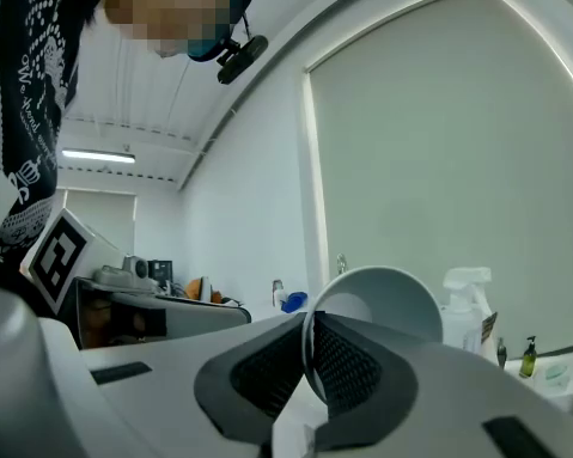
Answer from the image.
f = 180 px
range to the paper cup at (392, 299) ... 10.8 centimetres
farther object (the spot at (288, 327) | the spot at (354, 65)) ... the spot at (354, 65)
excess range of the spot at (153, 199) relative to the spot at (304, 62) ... 261.9 centimetres
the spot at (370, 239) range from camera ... 86.8 centimetres
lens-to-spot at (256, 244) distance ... 137.3 centimetres
